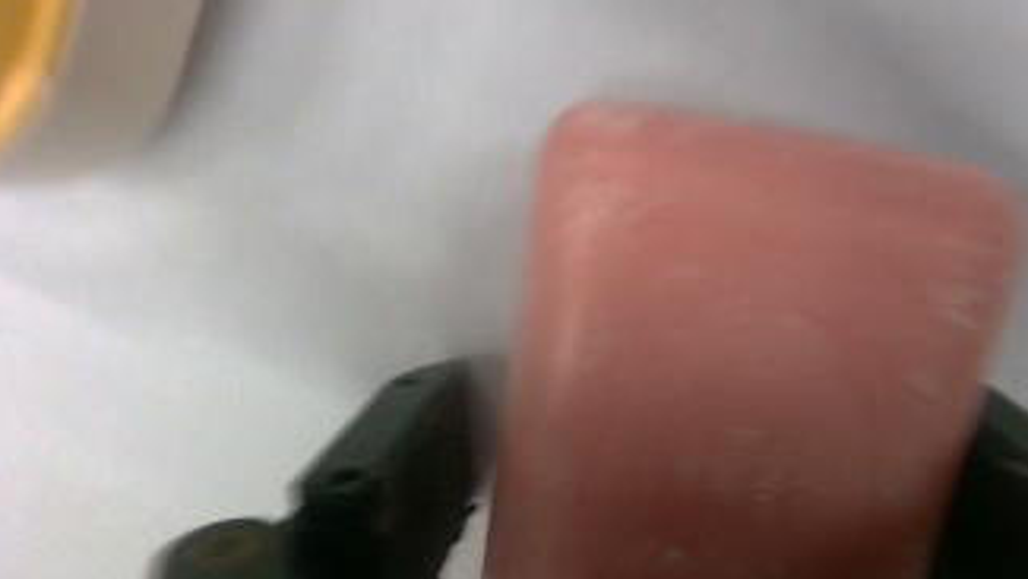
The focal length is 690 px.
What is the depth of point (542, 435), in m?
0.075
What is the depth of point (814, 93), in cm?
9.3
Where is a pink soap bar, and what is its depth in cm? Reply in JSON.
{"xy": [770, 276], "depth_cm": 6.8}
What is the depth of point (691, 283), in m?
0.068
